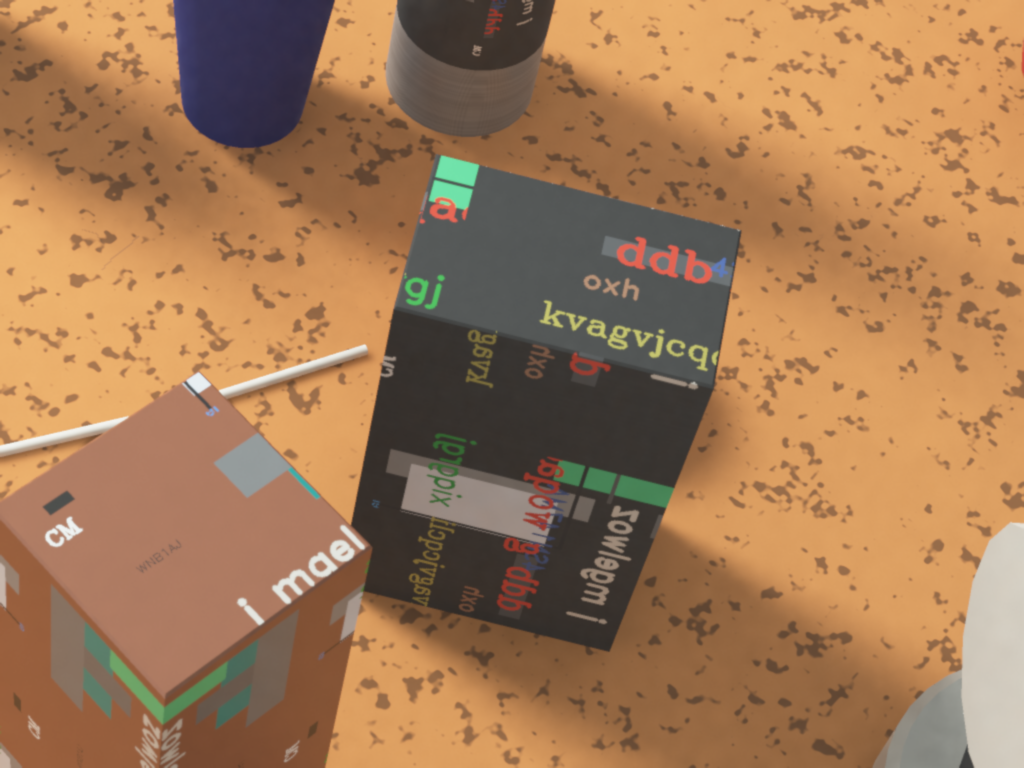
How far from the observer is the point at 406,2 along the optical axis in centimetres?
94.9

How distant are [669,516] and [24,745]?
0.878ft

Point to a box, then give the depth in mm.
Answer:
(537, 399), 752 mm

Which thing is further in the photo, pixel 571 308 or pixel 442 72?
pixel 442 72

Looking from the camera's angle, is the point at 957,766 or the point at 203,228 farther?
the point at 203,228

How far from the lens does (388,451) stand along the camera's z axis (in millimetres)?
790

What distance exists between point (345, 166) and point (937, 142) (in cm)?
24.6

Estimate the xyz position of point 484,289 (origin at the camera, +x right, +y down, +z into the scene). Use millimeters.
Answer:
(-8, -28, 737)

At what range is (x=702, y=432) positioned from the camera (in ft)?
3.035

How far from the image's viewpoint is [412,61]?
964 mm

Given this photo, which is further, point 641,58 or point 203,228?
point 641,58

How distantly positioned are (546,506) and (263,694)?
0.511ft

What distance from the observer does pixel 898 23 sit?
1.058 metres

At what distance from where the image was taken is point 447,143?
0.984 m

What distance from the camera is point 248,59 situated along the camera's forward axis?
915 millimetres

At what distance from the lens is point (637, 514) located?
79.3 cm

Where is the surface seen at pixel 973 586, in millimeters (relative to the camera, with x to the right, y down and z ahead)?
(143, 63, 772)

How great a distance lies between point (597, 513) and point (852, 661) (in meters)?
0.137
